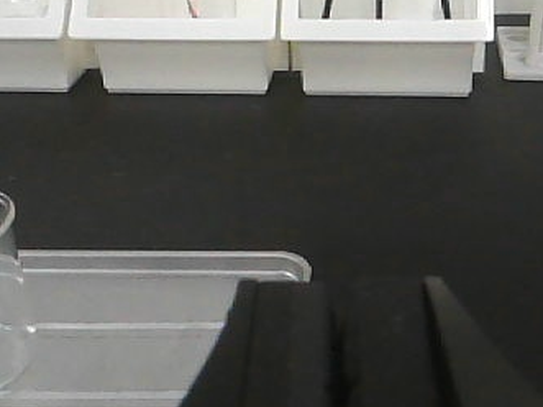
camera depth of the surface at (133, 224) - 481 mm
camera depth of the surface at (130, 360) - 369 mm
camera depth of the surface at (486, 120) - 575 mm
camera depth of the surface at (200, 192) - 509 mm
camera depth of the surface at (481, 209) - 474 mm
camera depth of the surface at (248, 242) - 458 mm
